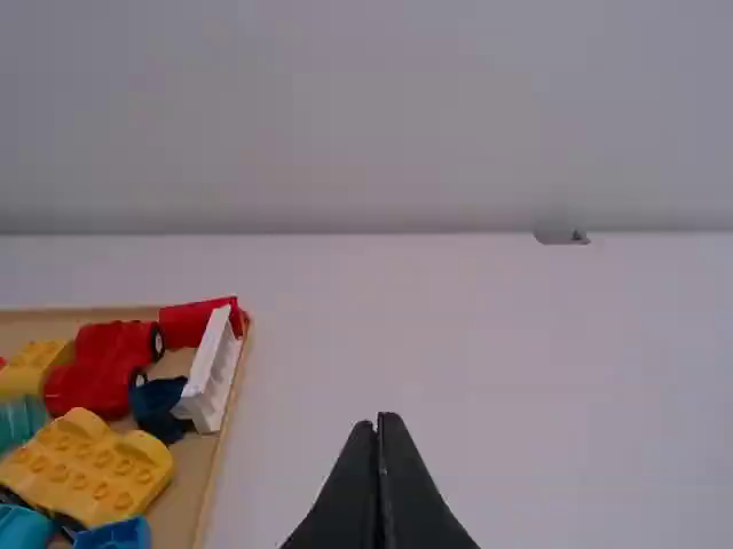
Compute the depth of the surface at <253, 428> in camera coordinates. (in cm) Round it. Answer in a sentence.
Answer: Relative to the camera, the surface at <253, 428> sits at a depth of 32 cm.
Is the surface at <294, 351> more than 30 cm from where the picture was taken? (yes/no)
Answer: yes
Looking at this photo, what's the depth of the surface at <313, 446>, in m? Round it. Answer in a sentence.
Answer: The surface at <313, 446> appears at a camera distance of 0.31 m.
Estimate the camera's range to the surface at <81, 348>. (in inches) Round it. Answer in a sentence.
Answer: From the lens, the surface at <81, 348> is about 14 in away.
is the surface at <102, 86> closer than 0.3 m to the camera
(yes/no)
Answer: no
